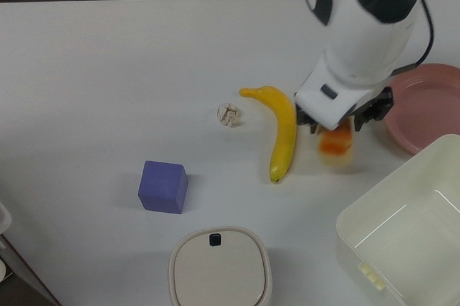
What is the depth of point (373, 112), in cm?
84.5
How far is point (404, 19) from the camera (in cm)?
56.2
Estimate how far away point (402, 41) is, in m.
0.596
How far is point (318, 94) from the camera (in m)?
0.678
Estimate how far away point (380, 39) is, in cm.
57.4
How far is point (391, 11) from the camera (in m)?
0.553
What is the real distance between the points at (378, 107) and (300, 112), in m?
0.113
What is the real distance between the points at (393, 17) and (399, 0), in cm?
1.7
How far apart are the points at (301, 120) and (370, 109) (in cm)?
10.9
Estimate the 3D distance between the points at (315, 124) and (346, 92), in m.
0.182
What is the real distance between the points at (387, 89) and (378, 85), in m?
0.122
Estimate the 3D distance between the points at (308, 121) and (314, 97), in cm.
16.8
